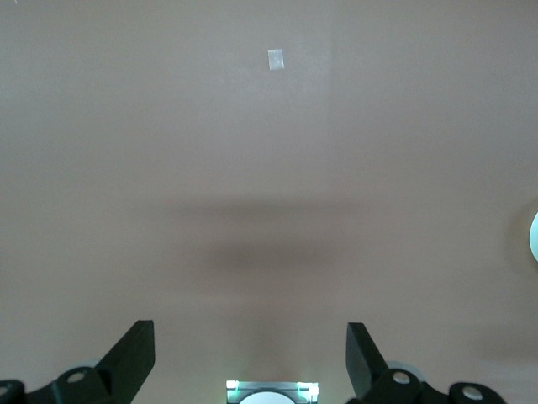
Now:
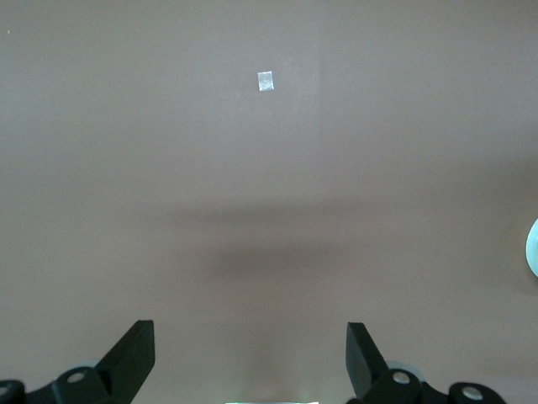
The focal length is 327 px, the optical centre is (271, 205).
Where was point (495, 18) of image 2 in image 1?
[512, 1]
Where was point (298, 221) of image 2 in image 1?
[303, 204]
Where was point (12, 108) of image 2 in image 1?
[15, 80]
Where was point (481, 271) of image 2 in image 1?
[484, 258]
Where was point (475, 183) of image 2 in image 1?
[482, 169]
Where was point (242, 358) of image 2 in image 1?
[243, 340]
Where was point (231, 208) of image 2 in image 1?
[237, 188]
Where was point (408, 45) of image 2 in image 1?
[421, 26]
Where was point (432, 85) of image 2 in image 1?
[444, 69]
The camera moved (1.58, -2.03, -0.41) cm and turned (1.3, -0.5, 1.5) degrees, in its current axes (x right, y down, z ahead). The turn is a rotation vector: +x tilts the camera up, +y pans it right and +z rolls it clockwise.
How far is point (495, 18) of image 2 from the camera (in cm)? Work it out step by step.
In image 1: (512, 1)
Lens distortion: small
With the camera's turn undone = (512, 1) rotated by (-1.3, 0.5, -1.5) degrees = (508, 4)
Shift in y = 4 - 18 = -14 px
Pixels from centre = 4 - 205 = -201 px
Depth = (focal length × move down - pixels from centre × move ahead) / shift = (327 × (-2.03) - (-201) × (-0.41)) / (-14) = (-663.81 - 82.41) / (-14) = -746.22 / (-14) = 53.3 cm
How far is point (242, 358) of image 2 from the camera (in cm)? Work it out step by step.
In image 1: (243, 340)
Lens distortion: small
With the camera's turn undone = (243, 340) rotated by (-1.3, 0.5, -1.5) degrees = (249, 349)
Shift in y = 349 - 358 = -9 px, too small to triangulate
Depth ≈ 65.9 cm
